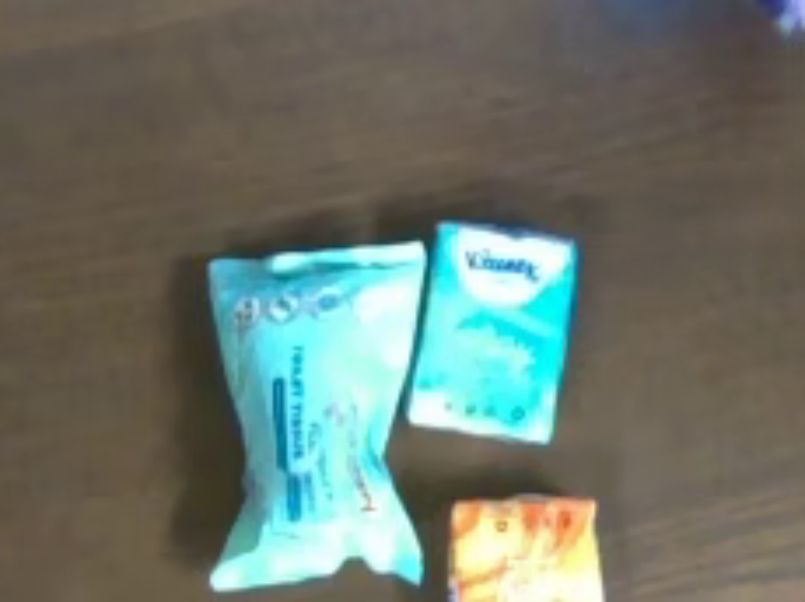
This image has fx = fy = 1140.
In the real world, the longest dimension of the teal box at pixel x=498, y=295 is about 2.9 inches.
The real-world width of the teal box at pixel x=498, y=295 is close to 2.0 inches.
The pale green packet at pixel x=313, y=309 and the teal box at pixel x=498, y=295 are 2.6 inches apart.
From the lens, the orange packet at pixel x=523, y=540 is about 16.0 inches away.
